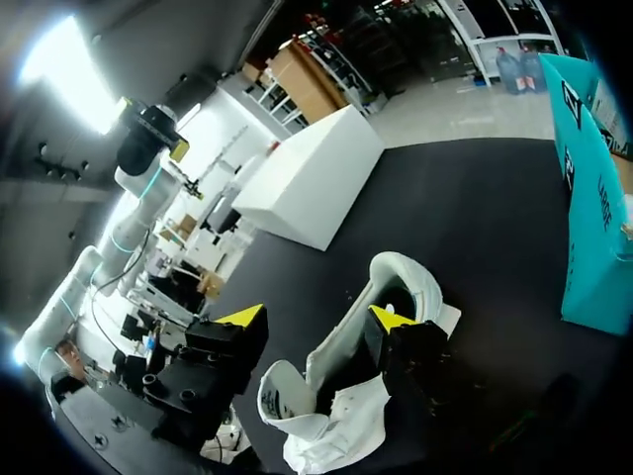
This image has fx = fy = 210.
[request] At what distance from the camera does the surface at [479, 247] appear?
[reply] 20.4cm
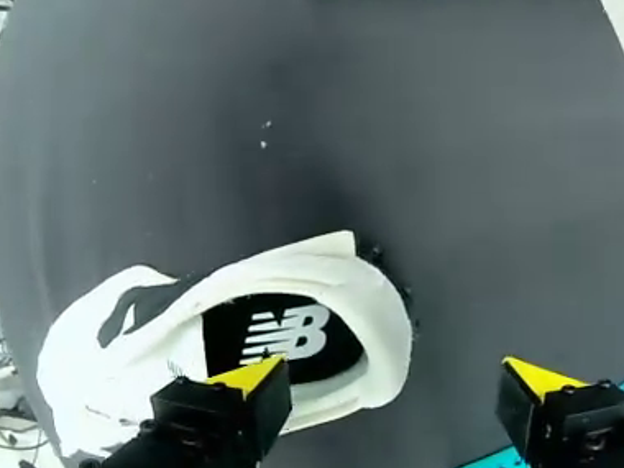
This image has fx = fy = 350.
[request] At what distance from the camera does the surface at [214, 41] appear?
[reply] 23.5cm
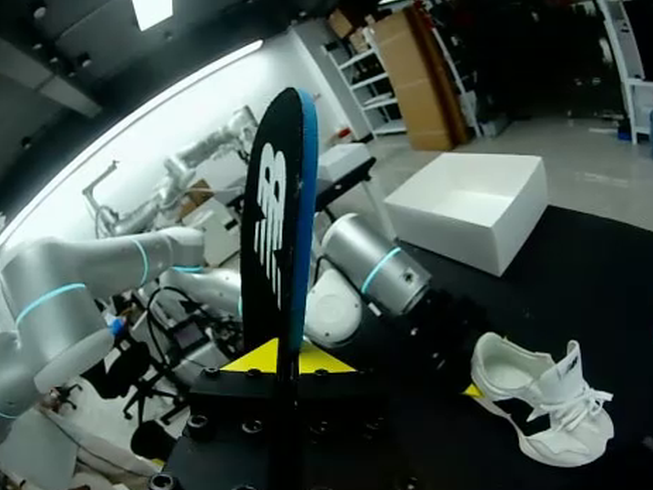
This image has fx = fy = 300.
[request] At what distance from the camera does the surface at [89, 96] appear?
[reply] 275.5cm
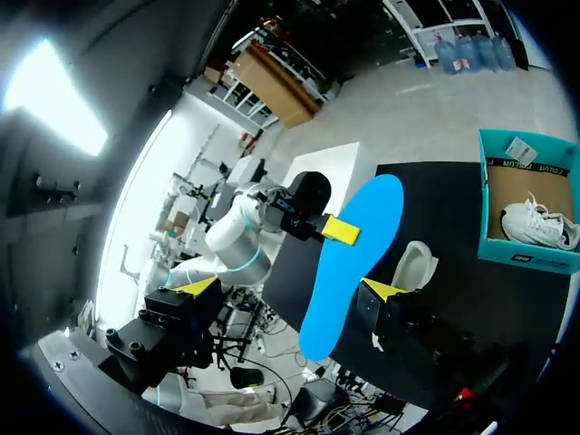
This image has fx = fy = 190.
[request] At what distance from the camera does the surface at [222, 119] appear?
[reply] 433.7cm
